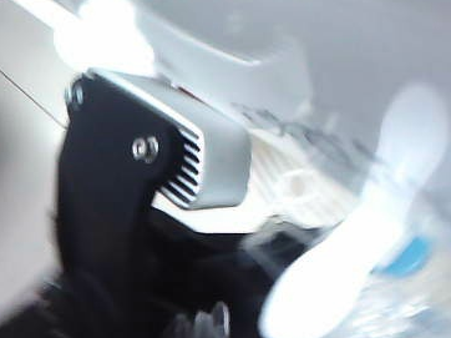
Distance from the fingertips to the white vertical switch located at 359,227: 76 millimeters.
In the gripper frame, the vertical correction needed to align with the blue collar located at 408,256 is 44 millimeters down.
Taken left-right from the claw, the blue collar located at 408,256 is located 57 millimeters to the right.
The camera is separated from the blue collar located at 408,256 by 167 millimeters.
